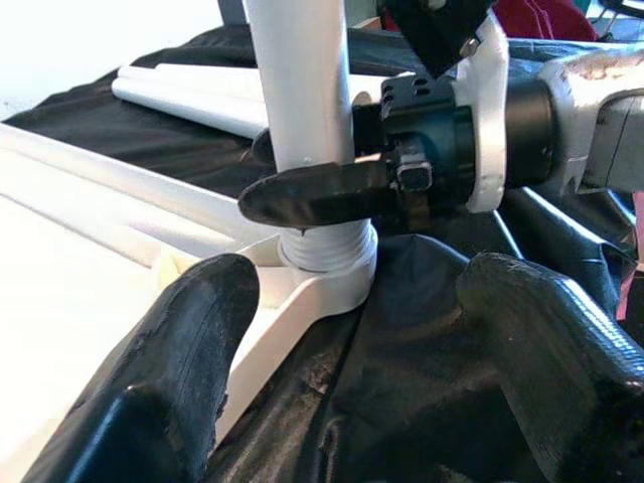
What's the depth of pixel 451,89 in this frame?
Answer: approximately 16.7 cm
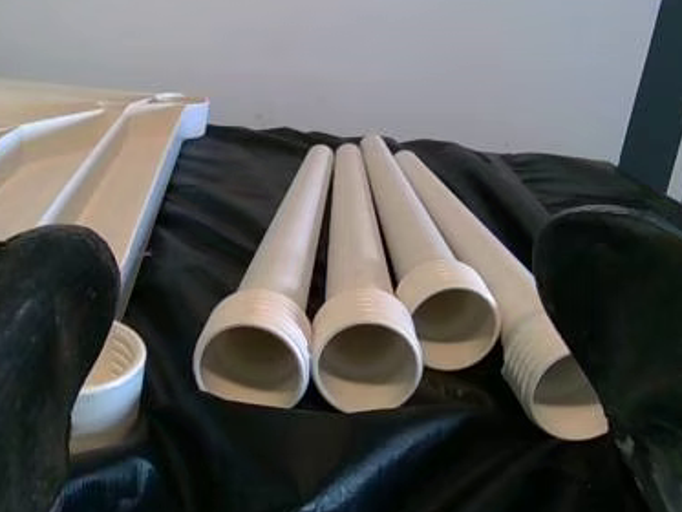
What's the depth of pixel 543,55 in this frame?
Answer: approximately 84.0 cm
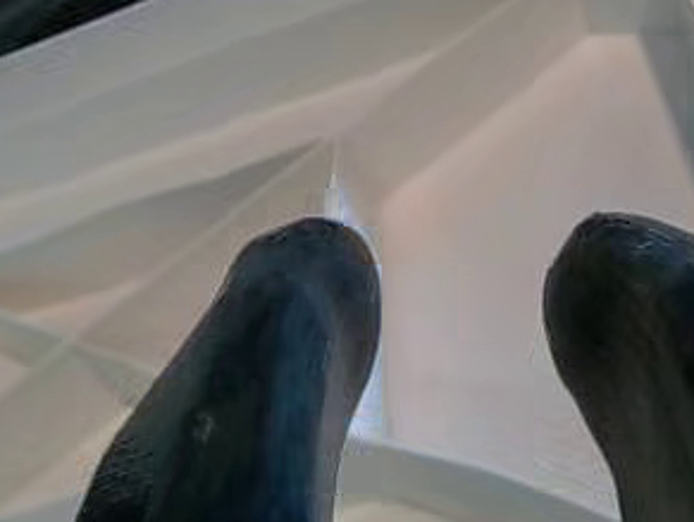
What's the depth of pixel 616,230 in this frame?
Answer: approximately 9.0 cm
